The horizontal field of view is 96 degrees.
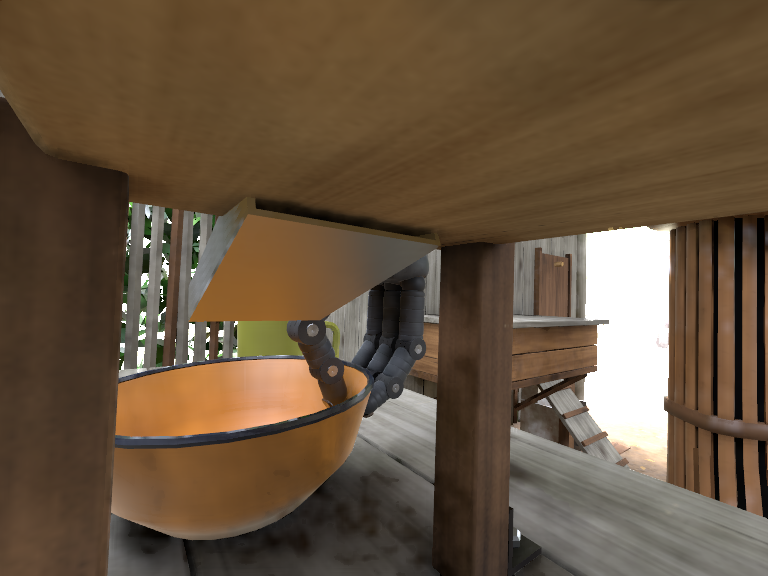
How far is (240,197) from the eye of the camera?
91 mm

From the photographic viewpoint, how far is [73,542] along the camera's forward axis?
6.9 cm

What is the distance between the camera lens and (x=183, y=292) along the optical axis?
4.393 ft

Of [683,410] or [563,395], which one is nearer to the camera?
[683,410]

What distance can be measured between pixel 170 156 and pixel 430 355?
93.4 centimetres

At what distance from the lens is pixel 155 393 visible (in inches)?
9.74

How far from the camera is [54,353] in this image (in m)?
0.068

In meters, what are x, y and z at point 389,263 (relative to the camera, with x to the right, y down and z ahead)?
(0.002, -0.010, 0.139)

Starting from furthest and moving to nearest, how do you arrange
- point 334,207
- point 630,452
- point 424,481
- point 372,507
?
point 630,452, point 424,481, point 372,507, point 334,207

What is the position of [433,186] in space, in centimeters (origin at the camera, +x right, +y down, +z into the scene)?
(1.1, -2.3, 7.7)

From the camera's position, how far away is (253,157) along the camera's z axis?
0.211 feet

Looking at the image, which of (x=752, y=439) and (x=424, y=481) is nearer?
(x=424, y=481)

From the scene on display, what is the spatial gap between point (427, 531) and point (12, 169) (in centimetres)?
21.7

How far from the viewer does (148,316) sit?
4.176ft

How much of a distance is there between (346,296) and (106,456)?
0.112 meters

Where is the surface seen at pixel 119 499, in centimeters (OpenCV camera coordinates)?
(-11.2, 9.0, 14.7)

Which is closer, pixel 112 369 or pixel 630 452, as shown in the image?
pixel 112 369

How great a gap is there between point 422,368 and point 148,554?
854 mm

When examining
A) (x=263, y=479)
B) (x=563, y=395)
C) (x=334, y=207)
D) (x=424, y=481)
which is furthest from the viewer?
(x=563, y=395)

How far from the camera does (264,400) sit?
0.951 feet

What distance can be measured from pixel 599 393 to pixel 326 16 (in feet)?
14.502

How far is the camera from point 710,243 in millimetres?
710

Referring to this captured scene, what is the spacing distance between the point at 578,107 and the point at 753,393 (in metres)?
0.947
